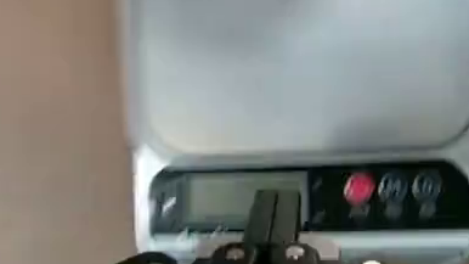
The real-world width of the red button at (359, 187) is close to 13 millimeters.
From the viewpoint of this photo, the flat silver scale at (303, 27) is 192 millimeters away.
In this image, the depth of the red button at (359, 187) is roughly 207 millimeters.
